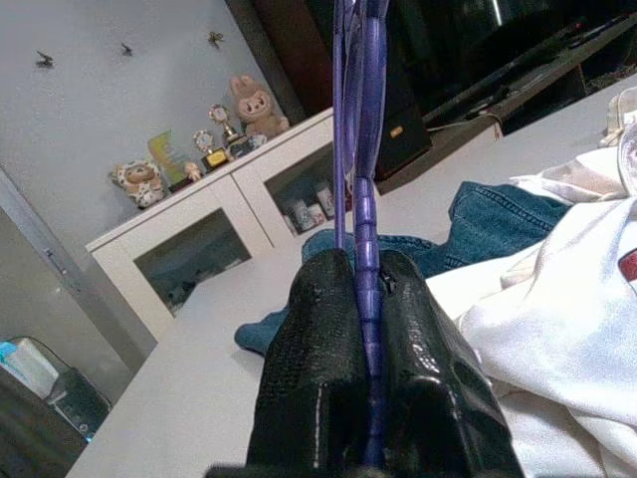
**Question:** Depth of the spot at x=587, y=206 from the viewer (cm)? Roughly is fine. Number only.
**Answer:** 21

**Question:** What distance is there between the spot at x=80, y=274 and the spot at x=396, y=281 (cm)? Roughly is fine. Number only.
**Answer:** 137

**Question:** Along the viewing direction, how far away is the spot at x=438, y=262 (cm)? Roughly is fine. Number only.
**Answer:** 36

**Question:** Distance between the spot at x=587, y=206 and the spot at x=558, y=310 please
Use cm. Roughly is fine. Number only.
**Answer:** 8

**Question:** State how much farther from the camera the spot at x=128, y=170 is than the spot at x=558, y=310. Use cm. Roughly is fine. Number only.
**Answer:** 105

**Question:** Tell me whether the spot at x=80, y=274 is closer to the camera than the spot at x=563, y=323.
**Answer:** nope

